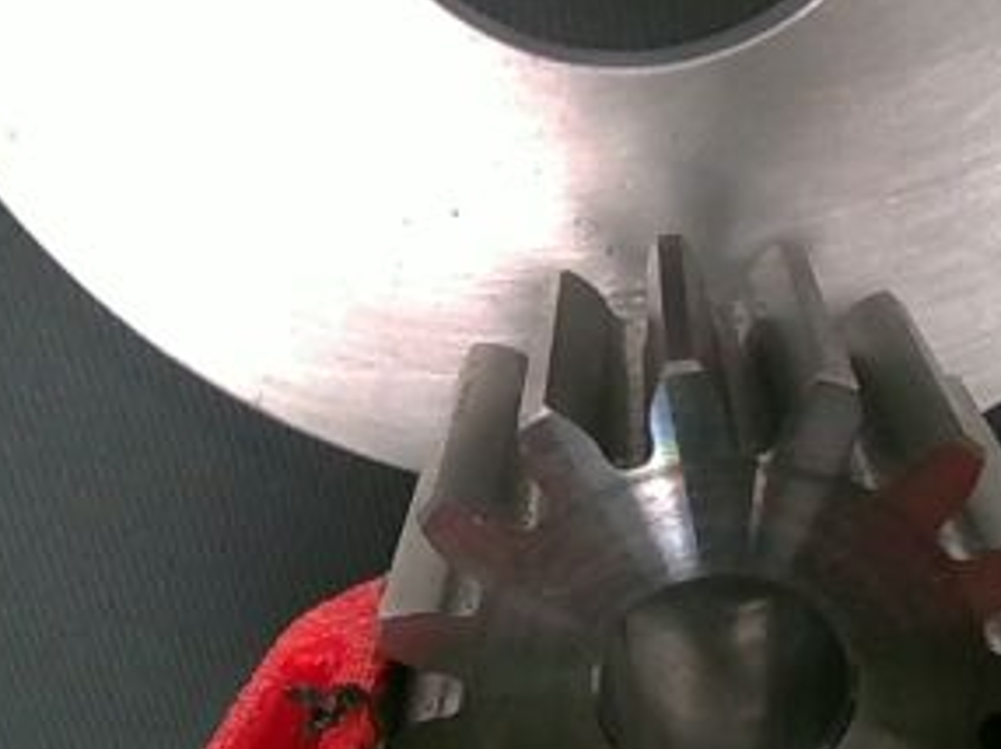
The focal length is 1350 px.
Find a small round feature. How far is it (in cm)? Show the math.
Location: (722, 691)
Edges: (600, 687), (852, 687)
Size in pixels = 852 - 600 = 252 px
True size ≈ 1.5 cm
Depth = focal length * true size / size in pixels = 1350 * 1.5 / 252 = 8.0 cm
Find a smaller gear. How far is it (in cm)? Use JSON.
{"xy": [722, 572], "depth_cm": 7.7}
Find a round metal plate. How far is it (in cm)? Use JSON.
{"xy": [316, 183], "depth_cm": 12.1}
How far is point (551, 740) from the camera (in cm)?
8.0
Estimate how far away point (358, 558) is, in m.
0.14
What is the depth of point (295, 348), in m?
0.13
